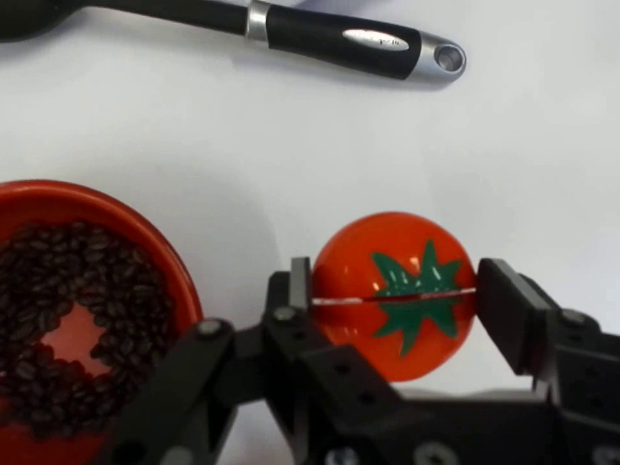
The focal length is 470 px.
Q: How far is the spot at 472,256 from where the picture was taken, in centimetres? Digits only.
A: 29.7
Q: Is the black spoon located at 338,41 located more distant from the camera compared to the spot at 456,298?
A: Yes
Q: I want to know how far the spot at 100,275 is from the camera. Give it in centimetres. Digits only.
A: 25.9
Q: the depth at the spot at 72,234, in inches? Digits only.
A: 10.1
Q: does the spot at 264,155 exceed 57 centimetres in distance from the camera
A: No
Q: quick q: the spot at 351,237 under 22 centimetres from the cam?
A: Yes
